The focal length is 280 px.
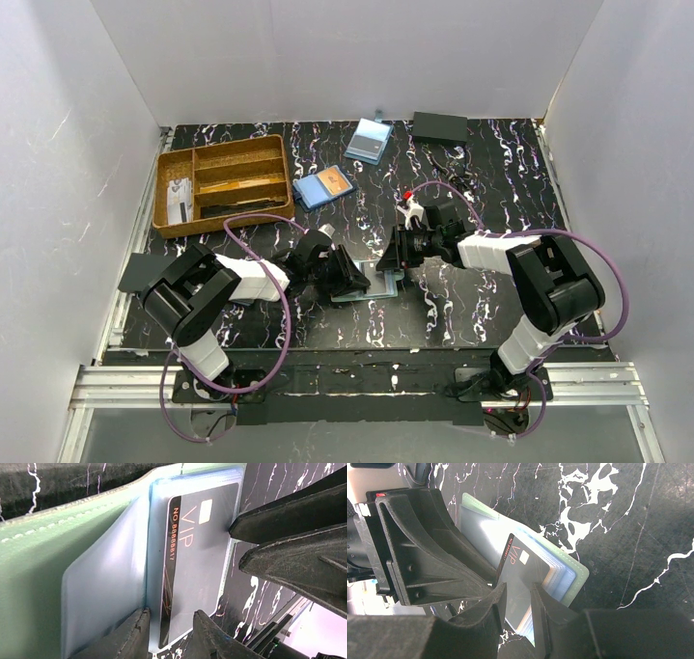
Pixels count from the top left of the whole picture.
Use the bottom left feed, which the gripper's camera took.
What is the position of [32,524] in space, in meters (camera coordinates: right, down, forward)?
(-0.042, -0.011, 0.083)

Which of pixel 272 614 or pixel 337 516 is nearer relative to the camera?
pixel 337 516

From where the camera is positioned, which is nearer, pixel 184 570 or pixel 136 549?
pixel 136 549

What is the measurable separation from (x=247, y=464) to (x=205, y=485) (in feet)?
0.213

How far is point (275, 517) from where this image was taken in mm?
148

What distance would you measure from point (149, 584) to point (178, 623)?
0.037 meters

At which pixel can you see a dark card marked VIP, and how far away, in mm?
[199, 559], 148 mm

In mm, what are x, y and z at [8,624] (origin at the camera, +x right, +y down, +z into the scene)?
(-53, 20, 87)

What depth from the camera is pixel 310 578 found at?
0.144 metres

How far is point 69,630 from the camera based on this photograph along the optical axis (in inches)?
4.03

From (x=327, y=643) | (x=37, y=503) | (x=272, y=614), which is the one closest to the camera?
(x=37, y=503)

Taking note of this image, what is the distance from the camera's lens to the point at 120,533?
0.356 feet

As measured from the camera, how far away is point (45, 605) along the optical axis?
96mm

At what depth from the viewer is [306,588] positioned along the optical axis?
0.148 meters

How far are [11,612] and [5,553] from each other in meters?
0.020

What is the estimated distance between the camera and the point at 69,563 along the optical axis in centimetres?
9.8

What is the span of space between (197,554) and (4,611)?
90 millimetres

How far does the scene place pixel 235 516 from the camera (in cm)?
16.1
